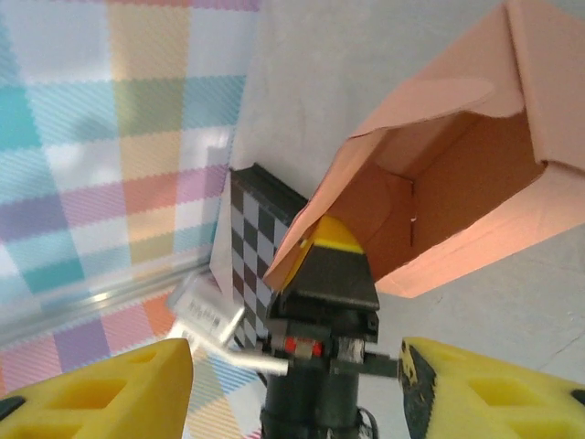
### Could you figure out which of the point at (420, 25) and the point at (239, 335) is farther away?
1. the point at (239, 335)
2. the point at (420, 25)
1

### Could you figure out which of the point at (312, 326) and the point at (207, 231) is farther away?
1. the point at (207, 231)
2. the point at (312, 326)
1

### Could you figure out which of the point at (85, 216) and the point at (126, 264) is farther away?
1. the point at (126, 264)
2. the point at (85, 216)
1

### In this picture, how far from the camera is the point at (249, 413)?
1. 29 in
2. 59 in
1

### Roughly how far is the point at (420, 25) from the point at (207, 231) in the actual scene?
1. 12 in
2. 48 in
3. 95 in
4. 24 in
4

